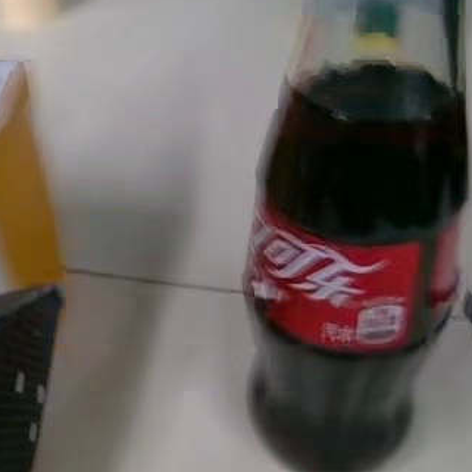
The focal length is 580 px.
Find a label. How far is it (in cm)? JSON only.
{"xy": [338, 296], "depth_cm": 15.1}
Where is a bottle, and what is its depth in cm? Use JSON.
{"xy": [352, 266], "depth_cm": 14.4}
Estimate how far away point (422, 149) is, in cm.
13.2
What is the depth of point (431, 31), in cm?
12.3
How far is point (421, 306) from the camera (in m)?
0.154
